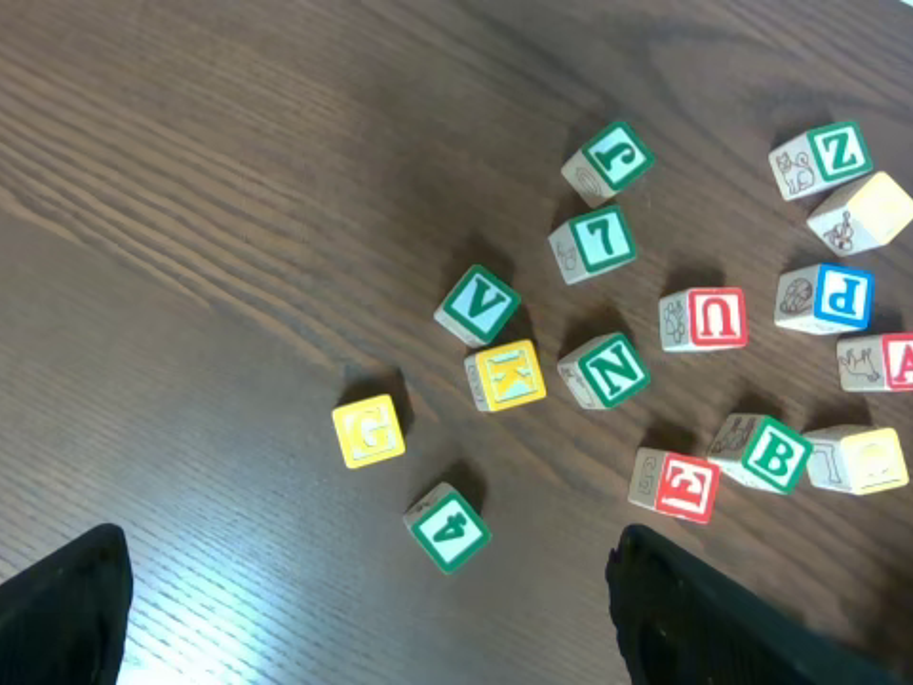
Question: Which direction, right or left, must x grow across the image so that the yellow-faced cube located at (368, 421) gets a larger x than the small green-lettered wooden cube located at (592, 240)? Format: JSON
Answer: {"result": "left"}

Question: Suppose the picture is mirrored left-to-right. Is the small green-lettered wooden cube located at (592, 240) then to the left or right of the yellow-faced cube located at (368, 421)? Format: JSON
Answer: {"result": "left"}

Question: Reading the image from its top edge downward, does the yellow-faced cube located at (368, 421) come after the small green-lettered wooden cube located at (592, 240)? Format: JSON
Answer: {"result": "yes"}

